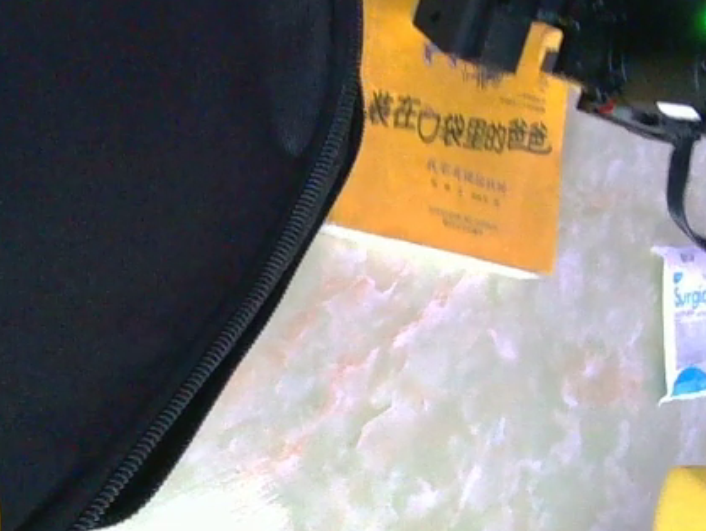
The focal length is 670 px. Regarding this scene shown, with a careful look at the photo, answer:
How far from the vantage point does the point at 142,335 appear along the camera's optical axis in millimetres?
174

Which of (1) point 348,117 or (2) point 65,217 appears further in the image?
(1) point 348,117

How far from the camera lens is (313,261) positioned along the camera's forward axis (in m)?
0.286

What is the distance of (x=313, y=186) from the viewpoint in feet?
0.622

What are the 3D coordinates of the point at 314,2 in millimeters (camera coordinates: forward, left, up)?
(188, 11, 76)

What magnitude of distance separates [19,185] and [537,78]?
0.275m

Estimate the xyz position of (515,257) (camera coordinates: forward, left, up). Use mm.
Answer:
(346, -83, 4)

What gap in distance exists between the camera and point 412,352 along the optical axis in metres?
0.320

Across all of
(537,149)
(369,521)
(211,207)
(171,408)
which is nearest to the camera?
(171,408)

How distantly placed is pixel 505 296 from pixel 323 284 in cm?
12.0

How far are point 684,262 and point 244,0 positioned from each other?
1.257 feet

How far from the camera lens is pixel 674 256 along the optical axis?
46.0 cm

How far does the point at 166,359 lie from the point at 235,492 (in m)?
0.111

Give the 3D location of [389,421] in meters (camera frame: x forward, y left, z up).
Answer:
(0.310, -0.017, -0.072)

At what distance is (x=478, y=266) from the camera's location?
346mm

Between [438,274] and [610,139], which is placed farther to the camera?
[610,139]

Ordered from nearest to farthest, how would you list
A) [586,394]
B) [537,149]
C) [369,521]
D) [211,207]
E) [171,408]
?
[171,408] → [211,207] → [369,521] → [537,149] → [586,394]

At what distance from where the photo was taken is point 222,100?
0.625 ft

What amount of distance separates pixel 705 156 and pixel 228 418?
41.7 cm

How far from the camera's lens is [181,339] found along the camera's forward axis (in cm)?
17.6

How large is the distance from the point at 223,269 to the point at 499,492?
0.235 m

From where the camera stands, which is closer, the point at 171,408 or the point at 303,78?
the point at 171,408

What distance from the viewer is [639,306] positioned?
440 mm
